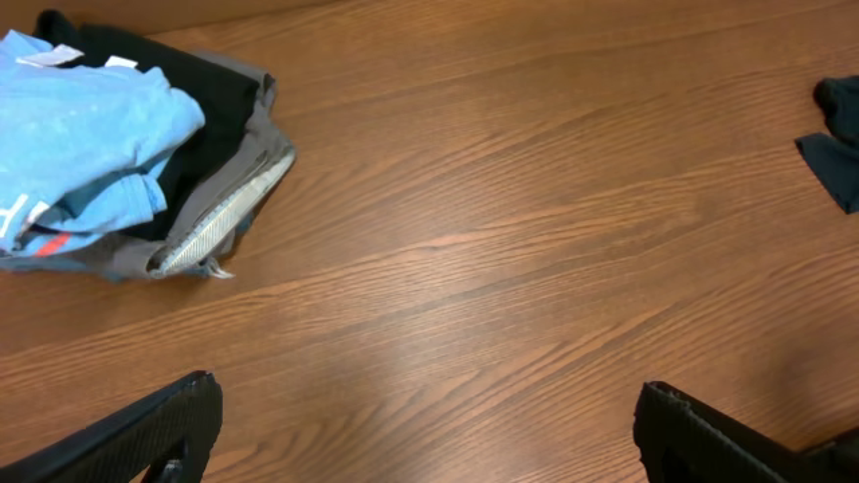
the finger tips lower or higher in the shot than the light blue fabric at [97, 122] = lower
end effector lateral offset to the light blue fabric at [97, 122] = left 0.28 m
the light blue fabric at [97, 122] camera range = 0.36 m
